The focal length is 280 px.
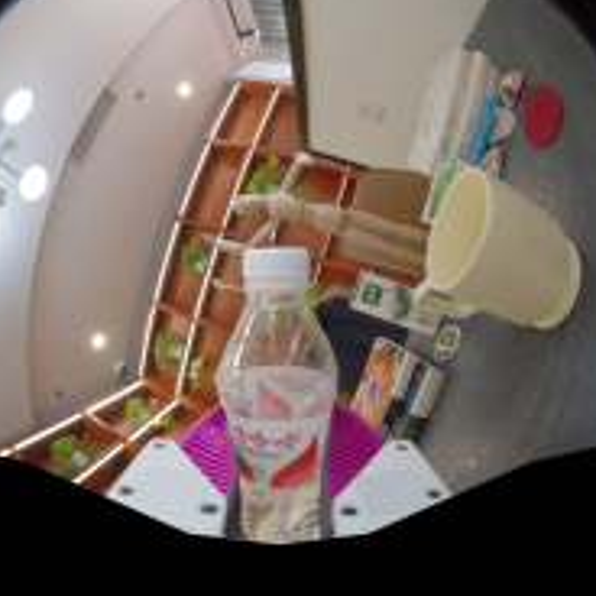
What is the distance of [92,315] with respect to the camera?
69.71 inches

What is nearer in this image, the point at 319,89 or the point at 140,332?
the point at 319,89

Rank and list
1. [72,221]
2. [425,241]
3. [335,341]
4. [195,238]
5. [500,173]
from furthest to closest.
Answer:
[195,238] → [72,221] → [335,341] → [425,241] → [500,173]

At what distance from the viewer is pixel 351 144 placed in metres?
1.042

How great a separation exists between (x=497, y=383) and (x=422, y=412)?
11.6 cm

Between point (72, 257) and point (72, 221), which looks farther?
point (72, 257)

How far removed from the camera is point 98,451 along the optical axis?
1325 mm

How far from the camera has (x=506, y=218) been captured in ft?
0.384

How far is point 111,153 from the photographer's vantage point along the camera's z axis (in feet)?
4.598

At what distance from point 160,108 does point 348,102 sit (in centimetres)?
171.4

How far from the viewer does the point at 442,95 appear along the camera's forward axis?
30.3cm

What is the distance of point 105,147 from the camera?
1.316 metres

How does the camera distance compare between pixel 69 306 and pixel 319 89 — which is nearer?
pixel 319 89

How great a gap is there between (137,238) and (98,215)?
534 millimetres

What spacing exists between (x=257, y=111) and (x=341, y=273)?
1.841 meters

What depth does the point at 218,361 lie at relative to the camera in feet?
8.409

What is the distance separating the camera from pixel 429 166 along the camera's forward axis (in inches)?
13.43

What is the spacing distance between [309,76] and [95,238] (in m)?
1.735

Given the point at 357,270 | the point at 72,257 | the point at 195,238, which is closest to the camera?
the point at 72,257

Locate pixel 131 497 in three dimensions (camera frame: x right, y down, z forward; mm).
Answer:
(-52, 65, 60)

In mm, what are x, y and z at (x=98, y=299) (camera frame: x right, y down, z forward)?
(-1538, 27, 1805)

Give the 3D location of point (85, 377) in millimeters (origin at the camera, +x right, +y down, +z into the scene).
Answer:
(-1766, 696, 1814)

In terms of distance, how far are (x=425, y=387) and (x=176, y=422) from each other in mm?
2763
